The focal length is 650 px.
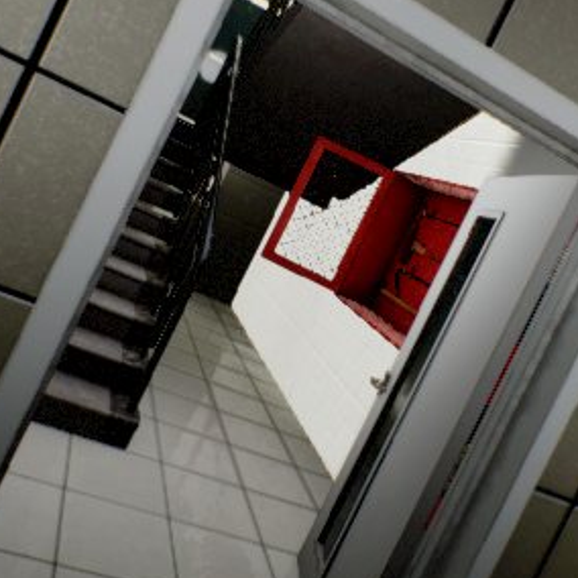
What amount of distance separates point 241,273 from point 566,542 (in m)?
6.24

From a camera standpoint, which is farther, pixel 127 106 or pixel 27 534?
pixel 27 534

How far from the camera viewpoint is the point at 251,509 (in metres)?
3.63

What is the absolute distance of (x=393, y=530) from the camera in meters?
2.39

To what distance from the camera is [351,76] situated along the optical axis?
456cm

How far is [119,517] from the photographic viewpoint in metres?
3.00

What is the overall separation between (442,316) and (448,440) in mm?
767

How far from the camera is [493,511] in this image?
81.5 inches

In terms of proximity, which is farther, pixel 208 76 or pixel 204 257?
pixel 208 76

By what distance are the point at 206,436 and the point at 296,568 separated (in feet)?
3.81

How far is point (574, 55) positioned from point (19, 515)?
259cm

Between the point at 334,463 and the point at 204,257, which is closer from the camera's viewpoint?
the point at 204,257

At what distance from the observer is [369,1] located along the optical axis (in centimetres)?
153

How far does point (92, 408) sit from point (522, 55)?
8.79 ft

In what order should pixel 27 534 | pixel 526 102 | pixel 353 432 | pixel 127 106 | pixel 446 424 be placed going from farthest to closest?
pixel 353 432 → pixel 27 534 → pixel 446 424 → pixel 526 102 → pixel 127 106

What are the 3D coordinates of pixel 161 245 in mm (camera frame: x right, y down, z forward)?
(-894, -330, 4587)

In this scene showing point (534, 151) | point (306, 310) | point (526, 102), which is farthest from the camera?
point (306, 310)

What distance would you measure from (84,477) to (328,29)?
9.98ft

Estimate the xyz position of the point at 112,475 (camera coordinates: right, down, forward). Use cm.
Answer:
(-85, 88, 329)

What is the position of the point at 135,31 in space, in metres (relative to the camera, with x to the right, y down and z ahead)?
(-0.36, -0.61, 1.47)

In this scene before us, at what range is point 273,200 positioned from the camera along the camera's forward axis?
26.4 ft

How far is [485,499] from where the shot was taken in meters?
2.12

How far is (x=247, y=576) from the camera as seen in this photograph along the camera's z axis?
3046 millimetres
